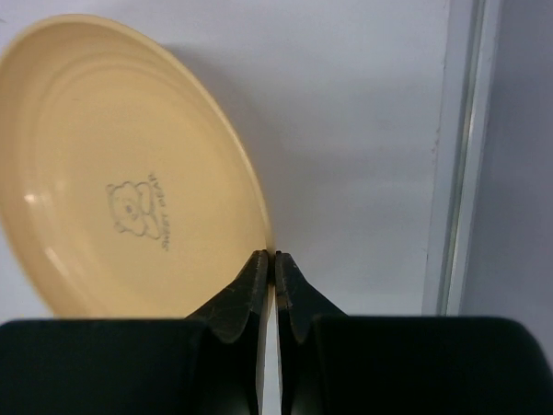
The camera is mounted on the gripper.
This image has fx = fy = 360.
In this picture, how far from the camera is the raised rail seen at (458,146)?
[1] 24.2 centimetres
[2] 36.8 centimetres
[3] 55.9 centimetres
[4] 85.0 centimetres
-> 1
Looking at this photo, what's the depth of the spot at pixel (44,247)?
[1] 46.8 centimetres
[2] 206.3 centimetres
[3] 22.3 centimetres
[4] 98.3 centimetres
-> 3
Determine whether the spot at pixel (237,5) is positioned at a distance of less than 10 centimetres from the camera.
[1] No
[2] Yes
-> 1
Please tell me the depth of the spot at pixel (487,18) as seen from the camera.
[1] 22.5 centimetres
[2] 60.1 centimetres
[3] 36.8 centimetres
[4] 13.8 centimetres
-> 1
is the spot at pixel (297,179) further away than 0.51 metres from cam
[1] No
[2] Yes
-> 1
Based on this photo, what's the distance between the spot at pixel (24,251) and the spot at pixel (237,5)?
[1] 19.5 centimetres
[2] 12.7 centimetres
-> 1
